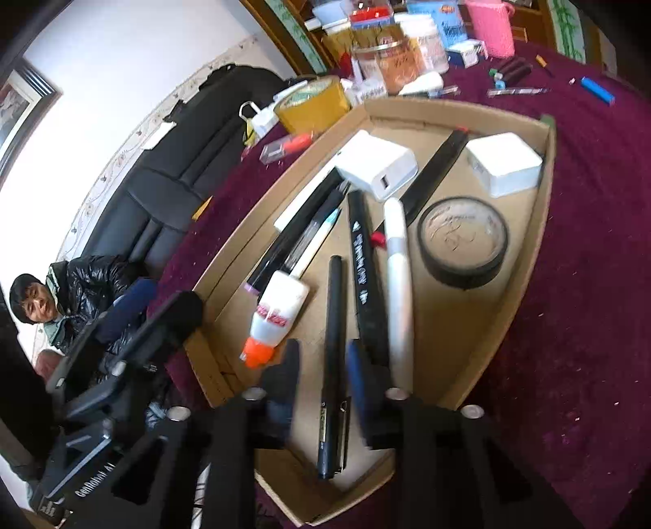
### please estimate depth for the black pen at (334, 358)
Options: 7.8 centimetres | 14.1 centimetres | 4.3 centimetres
14.1 centimetres

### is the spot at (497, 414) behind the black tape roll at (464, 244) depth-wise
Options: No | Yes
No

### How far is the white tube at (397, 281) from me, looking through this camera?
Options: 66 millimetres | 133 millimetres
133 millimetres

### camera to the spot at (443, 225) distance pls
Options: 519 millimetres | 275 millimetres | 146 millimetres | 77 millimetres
146 millimetres

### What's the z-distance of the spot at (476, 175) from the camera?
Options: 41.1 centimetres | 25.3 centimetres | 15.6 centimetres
15.6 centimetres

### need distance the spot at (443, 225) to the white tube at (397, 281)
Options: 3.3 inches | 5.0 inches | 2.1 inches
2.1 inches

